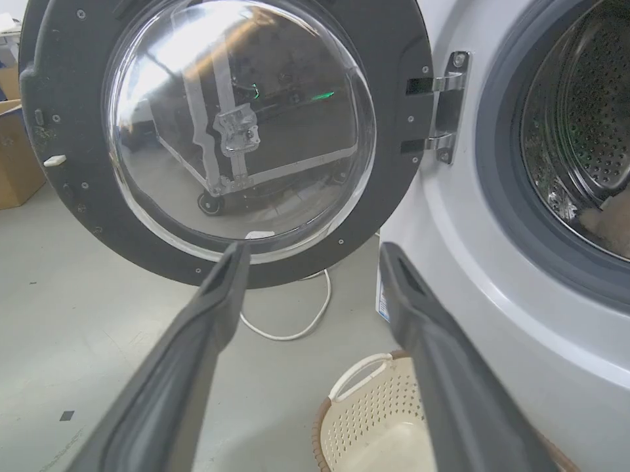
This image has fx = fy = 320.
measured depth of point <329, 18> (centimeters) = 31.8
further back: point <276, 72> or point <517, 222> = point <517, 222>
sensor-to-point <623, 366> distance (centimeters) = 33.8
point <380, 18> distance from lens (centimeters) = 32.8
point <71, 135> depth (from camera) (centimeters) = 32.8
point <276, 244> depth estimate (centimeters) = 38.7
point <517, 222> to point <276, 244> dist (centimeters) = 30.1
